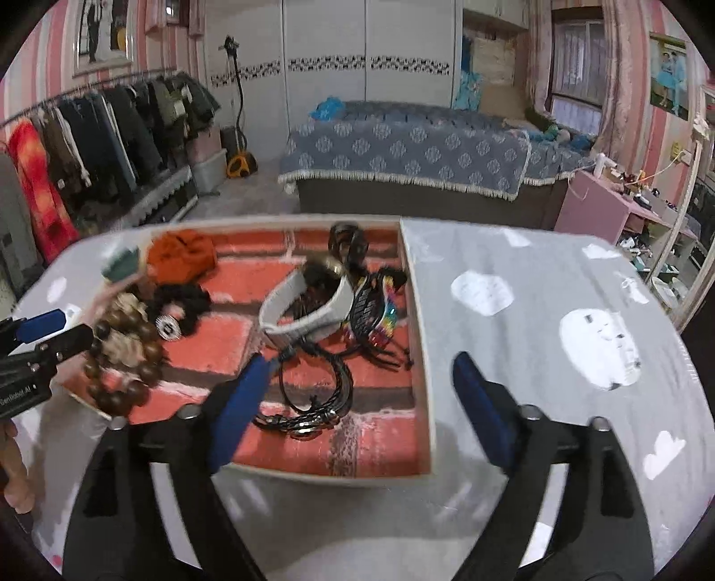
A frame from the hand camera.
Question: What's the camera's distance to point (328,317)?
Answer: approximately 7.1 inches

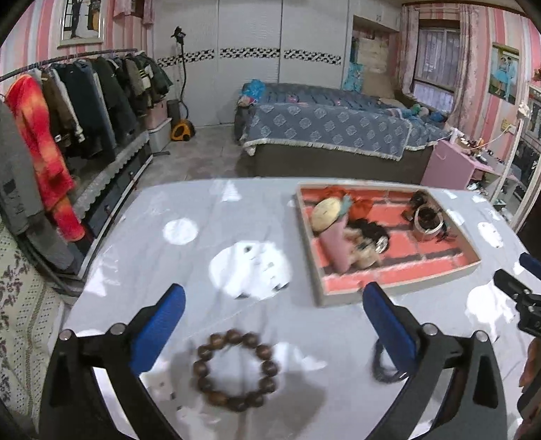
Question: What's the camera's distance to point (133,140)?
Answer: approximately 68.7 inches

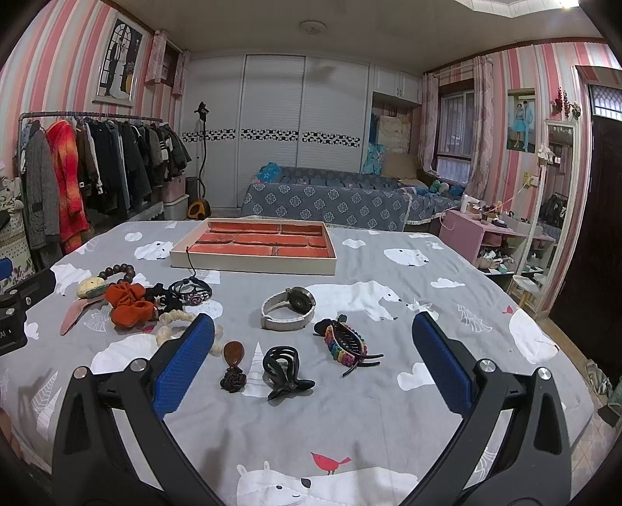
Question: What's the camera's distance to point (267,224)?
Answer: approximately 26.0 inches

